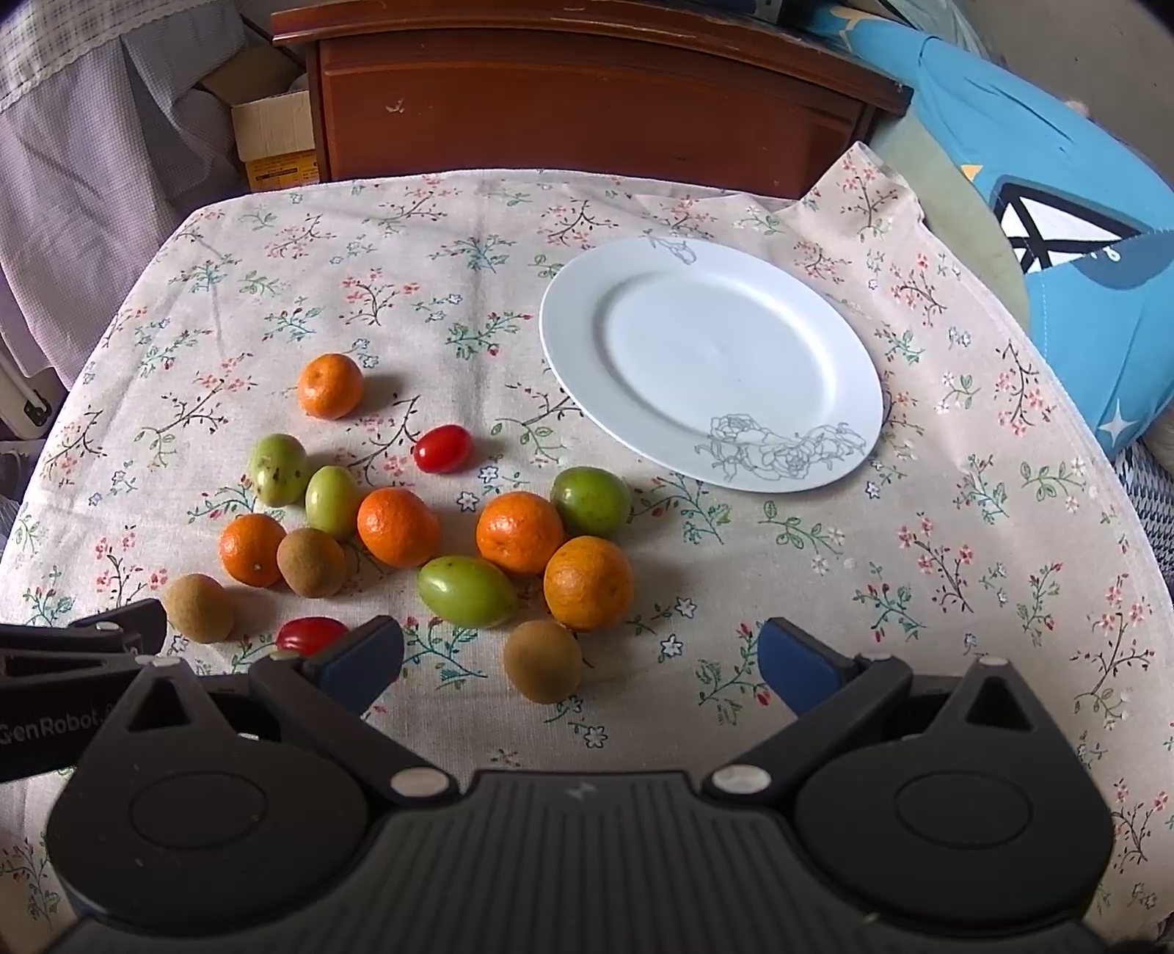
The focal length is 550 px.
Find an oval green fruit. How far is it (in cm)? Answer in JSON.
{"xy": [467, 591], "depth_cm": 18.9}
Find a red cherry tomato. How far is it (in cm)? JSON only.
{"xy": [446, 448], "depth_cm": 23.4}
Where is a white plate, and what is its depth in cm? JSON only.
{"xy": [706, 359], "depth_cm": 29.9}
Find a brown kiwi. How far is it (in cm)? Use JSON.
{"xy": [312, 561], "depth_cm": 18.5}
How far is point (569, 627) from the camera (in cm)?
19.7
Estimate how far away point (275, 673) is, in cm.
7.7
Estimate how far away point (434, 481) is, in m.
0.239
